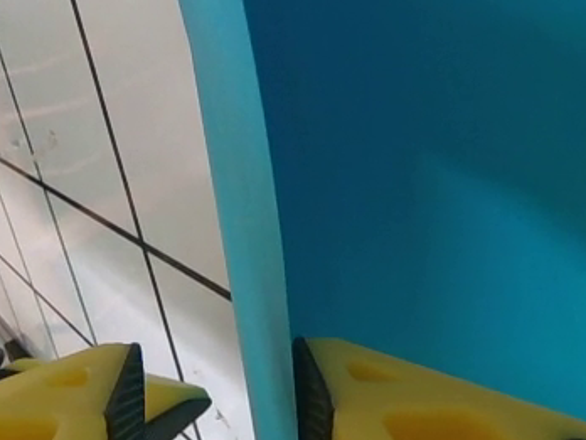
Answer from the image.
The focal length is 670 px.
Sideways, where's the sheet at x=423, y=54 compared to the fingertips?
right by 0.031 m
How much does the wrist need to advance for the fingertips to be even with the sheet at x=423, y=54?
roughly 0.025 m
How much up-down offset separates the sheet at x=423, y=54 from the TCP's approach line in the tool frame?
up by 0.038 m
